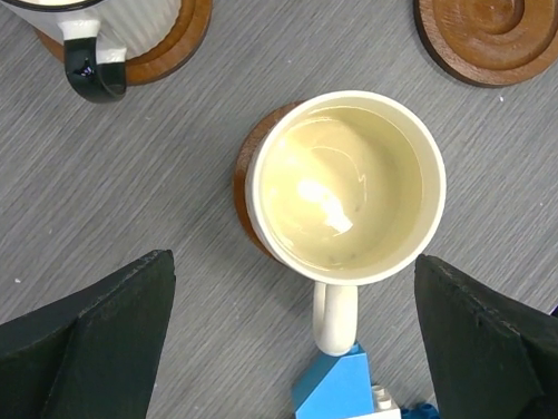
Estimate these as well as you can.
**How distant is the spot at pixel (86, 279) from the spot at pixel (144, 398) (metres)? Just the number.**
0.203

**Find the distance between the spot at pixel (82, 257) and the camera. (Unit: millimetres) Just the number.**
307

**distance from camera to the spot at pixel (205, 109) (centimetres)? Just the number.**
30.8

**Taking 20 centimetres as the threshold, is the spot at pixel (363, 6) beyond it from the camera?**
Yes.

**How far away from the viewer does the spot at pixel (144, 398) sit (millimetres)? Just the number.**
125

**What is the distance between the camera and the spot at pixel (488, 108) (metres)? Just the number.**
0.320

